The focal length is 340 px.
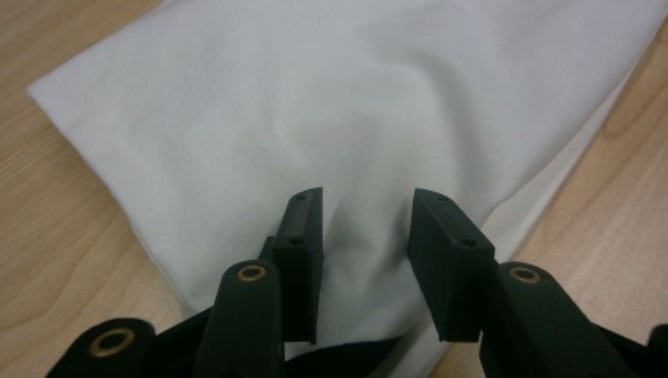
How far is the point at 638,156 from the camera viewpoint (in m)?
0.117

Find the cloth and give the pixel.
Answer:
(315, 101)

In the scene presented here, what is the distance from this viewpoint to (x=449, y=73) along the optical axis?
12.1 cm

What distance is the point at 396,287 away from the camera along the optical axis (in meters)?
0.089

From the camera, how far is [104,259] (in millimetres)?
122

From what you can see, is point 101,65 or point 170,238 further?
point 101,65

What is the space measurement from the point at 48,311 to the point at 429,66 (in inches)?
6.25

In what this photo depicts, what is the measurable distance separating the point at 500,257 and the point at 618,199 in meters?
0.050

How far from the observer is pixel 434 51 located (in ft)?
0.423

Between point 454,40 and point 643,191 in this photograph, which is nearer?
point 643,191

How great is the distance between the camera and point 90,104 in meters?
0.137

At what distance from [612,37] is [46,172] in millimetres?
233

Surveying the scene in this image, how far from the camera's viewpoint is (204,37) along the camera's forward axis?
15.6cm

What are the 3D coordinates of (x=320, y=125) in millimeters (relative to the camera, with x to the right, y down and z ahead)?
(-4, -22, 119)

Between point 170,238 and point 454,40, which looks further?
point 454,40

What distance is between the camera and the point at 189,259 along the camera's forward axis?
98mm

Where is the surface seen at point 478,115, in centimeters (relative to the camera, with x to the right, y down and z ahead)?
(4.7, -2.3, 10.9)

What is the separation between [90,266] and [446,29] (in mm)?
164
